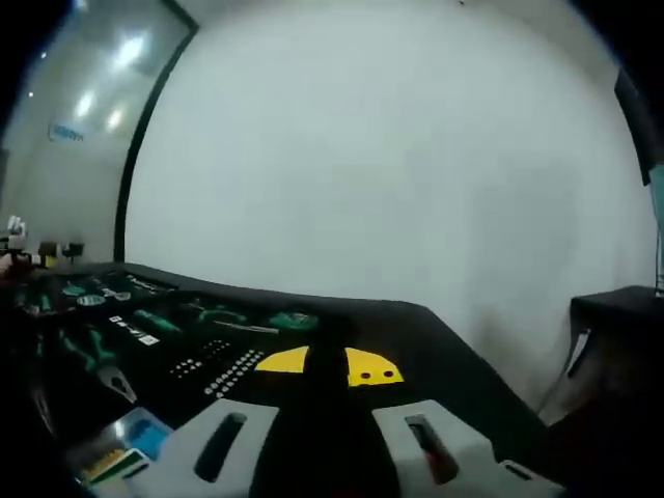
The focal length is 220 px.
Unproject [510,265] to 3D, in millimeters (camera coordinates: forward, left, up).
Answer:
(462, -510, -47)

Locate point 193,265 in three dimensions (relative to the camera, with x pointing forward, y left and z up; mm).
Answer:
(614, 443, -55)

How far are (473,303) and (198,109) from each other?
3.760 feet

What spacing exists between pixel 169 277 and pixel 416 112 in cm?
85.4

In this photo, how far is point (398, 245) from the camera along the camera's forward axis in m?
0.52

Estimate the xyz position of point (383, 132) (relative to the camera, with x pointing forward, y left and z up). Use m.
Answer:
(0.519, -0.144, 0.312)

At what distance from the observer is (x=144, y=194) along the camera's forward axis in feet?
2.17

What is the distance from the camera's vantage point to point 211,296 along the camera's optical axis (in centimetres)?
34.7

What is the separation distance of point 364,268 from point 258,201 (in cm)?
33.4

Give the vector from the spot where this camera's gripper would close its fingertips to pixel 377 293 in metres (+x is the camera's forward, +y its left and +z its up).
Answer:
(0.403, -0.106, -0.056)

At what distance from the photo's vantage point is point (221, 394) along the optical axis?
108 mm

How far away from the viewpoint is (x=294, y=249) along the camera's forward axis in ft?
1.84

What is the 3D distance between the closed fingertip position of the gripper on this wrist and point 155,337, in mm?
190

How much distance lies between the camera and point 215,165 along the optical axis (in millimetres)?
598

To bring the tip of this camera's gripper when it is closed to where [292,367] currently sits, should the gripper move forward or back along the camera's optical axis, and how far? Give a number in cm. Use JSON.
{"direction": "back", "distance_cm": 4.3}

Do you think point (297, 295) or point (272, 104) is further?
point (272, 104)

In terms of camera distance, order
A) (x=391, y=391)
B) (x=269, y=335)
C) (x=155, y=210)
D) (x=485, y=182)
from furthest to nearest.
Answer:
1. (x=155, y=210)
2. (x=485, y=182)
3. (x=269, y=335)
4. (x=391, y=391)

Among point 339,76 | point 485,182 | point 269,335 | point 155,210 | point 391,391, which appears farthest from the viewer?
point 155,210

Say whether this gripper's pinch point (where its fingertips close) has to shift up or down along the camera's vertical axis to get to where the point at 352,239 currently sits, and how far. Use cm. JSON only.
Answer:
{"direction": "up", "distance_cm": 7.8}

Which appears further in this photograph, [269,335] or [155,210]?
[155,210]

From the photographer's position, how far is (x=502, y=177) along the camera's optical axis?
0.46 m

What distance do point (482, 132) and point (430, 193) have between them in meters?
0.29

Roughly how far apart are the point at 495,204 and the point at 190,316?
706 mm

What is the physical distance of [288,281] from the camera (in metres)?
0.56

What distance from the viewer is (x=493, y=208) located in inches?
18.50

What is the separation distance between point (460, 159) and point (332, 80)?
449mm

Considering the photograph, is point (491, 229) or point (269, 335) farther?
point (491, 229)
